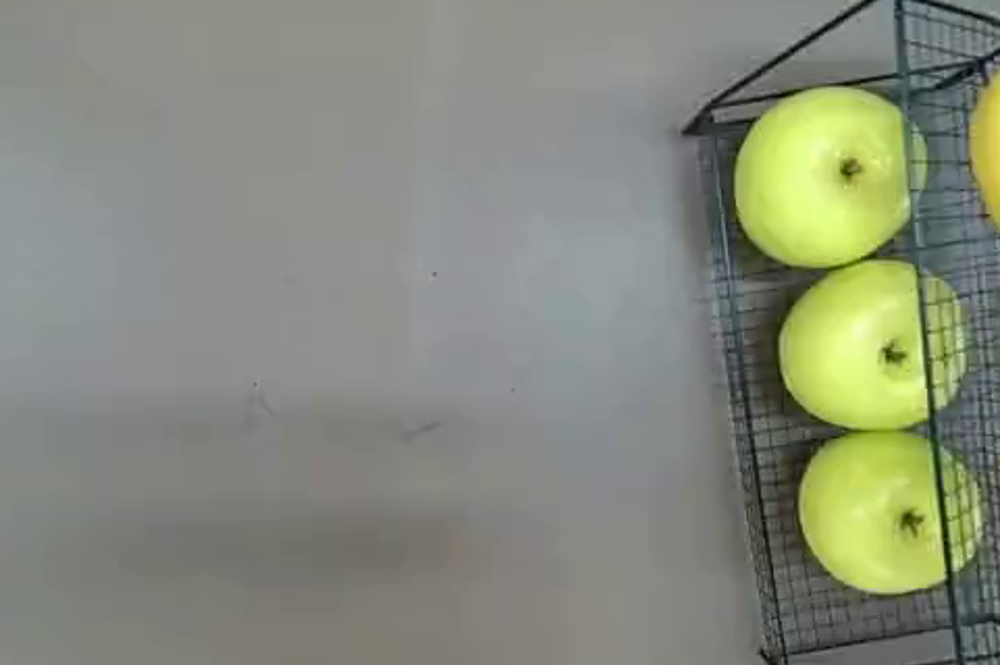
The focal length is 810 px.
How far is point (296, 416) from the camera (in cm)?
59.2
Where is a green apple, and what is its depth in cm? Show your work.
Position in the image: (824, 167)
Edges: (822, 88), (822, 267)
Span in the image = 267 - 88 = 179 px
True span ≈ 10.4 cm
Distance from the camera = focal length · true span / span in the image = 810 · 10.4 / 179 = 47.1 cm
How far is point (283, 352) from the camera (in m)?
0.587
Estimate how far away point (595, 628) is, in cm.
60.6
